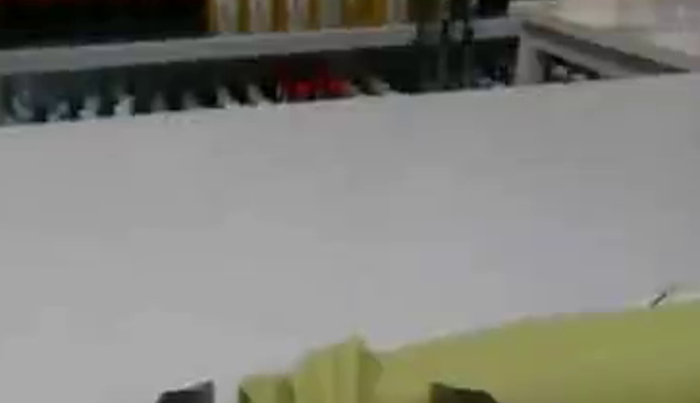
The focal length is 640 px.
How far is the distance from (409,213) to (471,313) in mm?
116

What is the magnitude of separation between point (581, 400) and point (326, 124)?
0.381m

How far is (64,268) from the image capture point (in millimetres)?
347

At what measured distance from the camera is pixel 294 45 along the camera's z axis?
133.0cm

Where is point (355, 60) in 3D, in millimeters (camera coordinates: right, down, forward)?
(9, -336, 1567)

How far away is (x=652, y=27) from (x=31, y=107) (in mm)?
1209

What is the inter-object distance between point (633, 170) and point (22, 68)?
111.3 centimetres

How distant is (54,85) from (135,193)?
1150 millimetres

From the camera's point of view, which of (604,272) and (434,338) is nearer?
(434,338)

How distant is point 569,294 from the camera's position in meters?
0.340

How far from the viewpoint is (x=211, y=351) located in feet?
0.935

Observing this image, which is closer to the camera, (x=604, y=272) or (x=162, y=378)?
(x=162, y=378)

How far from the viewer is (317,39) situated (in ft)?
4.369

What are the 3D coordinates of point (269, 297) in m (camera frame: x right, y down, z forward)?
(-0.043, 0.050, 0.327)

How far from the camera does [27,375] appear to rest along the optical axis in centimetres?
26.4

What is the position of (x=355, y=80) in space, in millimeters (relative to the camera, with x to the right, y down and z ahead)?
(9, -292, 1578)

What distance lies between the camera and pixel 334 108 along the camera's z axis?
622 mm

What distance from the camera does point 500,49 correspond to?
1593mm

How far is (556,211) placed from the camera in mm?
431

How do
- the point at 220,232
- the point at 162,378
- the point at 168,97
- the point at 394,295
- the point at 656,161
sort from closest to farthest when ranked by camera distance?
the point at 162,378, the point at 394,295, the point at 220,232, the point at 656,161, the point at 168,97

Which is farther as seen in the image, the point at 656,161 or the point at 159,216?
the point at 656,161

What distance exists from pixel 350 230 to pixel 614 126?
316 mm

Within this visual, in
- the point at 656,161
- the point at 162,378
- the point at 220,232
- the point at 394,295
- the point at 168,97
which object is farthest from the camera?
the point at 168,97
